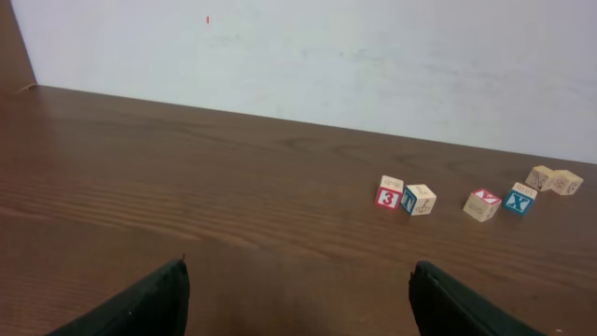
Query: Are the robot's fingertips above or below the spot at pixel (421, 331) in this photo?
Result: above
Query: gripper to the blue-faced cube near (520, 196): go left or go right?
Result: right
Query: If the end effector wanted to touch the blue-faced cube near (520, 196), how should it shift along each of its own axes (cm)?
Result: 30.8 cm right; 14.7 cm down; 29.0 cm forward
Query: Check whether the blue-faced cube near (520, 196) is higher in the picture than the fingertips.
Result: yes
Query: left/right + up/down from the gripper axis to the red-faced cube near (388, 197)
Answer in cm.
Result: 11.5 cm right; 13.6 cm down
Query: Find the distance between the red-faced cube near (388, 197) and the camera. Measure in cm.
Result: approximately 39.6 cm
